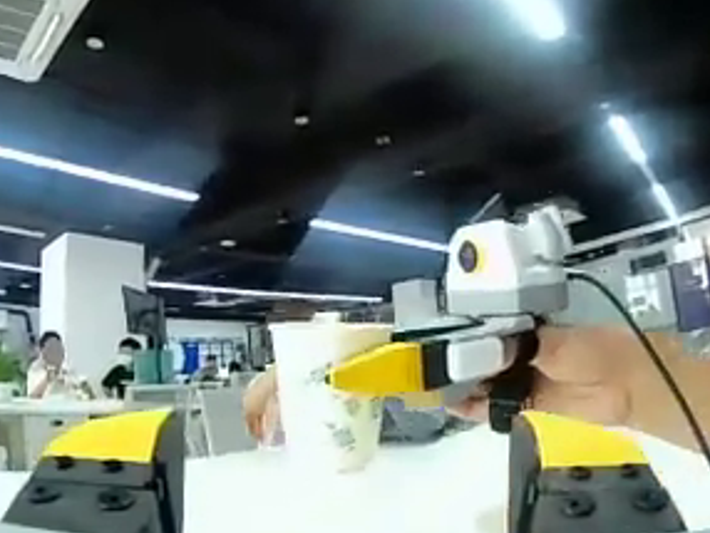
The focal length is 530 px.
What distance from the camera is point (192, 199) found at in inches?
185.26

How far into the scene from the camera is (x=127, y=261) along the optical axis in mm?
5913

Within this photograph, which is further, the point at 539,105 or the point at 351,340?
the point at 539,105

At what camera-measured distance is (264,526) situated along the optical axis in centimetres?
66.8

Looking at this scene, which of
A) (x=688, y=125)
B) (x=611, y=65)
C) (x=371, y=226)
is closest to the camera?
(x=611, y=65)

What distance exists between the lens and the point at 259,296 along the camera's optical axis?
6.494 m

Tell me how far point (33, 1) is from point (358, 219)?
14.119 ft

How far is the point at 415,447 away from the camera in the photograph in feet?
3.960

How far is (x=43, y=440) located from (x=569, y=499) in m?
2.928

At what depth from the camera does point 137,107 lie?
311.3 centimetres

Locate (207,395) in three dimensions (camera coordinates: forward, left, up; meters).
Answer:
(1.832, 0.534, -0.484)

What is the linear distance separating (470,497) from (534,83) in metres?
3.271

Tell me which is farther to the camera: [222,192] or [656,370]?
[222,192]

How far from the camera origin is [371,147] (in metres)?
4.066

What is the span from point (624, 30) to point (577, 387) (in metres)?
3.315

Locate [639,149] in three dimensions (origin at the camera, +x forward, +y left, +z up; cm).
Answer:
(464.1, -288.0, 108.6)

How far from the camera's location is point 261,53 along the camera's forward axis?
2.755m
